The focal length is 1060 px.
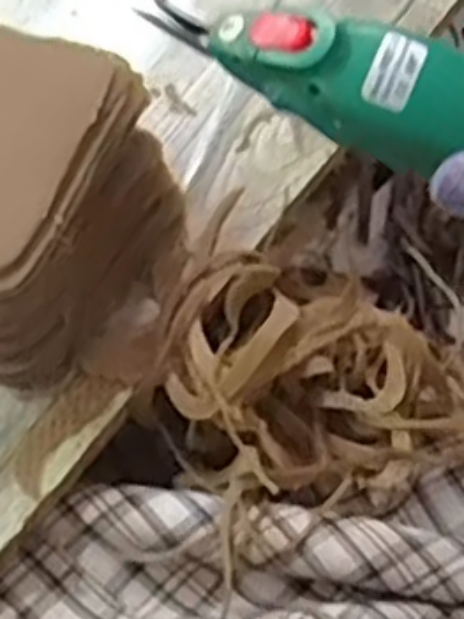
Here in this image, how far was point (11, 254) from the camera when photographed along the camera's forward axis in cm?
42.8

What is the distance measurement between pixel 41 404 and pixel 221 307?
0.299ft

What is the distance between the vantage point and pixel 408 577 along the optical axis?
1.526 ft

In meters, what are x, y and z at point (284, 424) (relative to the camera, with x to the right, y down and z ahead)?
(0.025, 0.053, 0.499)

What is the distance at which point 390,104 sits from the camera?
0.34m

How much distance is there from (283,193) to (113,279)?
3.74 inches

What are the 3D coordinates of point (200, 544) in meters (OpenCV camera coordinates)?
(-0.013, 0.100, 0.471)

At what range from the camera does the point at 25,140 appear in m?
0.44

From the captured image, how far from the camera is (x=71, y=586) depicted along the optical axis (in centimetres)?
47.8

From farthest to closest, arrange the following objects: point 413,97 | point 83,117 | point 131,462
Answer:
point 131,462 → point 83,117 → point 413,97

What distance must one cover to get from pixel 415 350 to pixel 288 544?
108 millimetres

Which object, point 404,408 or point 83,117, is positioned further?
point 404,408

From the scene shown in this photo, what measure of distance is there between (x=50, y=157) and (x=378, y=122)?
15.4 cm

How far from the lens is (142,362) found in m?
0.49

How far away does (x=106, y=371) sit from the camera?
483 mm

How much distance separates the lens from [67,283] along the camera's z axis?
466 mm

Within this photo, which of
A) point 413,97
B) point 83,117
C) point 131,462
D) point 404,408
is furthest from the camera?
point 131,462

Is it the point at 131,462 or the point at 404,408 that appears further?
the point at 131,462

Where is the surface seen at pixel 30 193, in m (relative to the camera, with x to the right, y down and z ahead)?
(-0.082, -0.048, 0.437)

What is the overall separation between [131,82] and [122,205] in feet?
0.18

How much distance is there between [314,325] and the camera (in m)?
0.50

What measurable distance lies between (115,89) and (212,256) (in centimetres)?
9.6

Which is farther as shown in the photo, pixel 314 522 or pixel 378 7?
pixel 378 7
